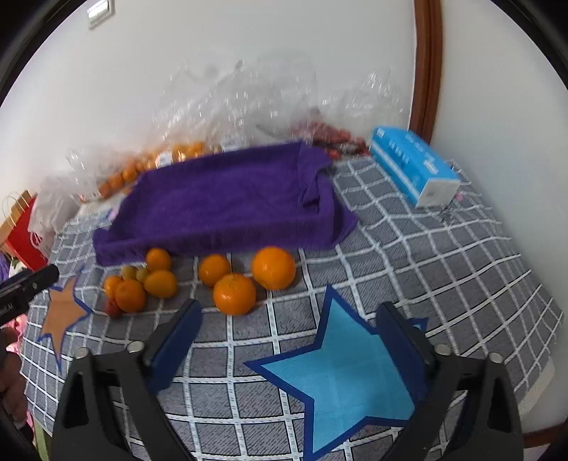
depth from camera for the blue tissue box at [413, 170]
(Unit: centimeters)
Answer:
about 25.9 cm
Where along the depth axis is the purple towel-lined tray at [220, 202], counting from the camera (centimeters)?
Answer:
about 31.6 cm
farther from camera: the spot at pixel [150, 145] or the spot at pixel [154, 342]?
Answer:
the spot at pixel [150, 145]
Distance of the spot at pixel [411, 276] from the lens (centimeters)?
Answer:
about 20.6 cm
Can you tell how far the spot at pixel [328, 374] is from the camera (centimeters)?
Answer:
about 15.6 cm
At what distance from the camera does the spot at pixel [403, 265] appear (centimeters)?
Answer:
about 21.6 cm
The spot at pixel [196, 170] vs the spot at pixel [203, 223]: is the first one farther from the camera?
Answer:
yes
